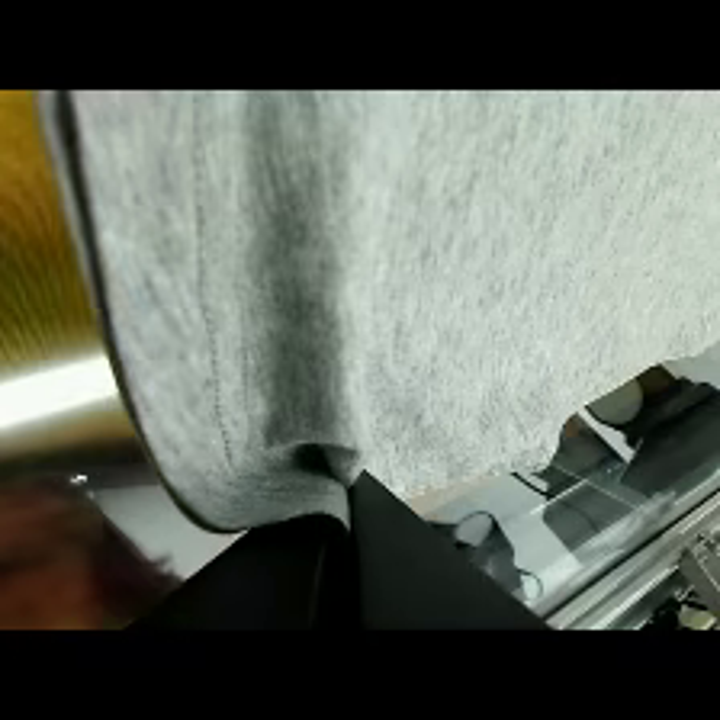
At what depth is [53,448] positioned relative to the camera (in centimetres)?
15.0

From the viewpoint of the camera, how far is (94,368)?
0.141 m

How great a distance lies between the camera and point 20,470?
0.490 ft

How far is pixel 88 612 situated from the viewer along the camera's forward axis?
0.646ft

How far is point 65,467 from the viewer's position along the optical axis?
0.156 m
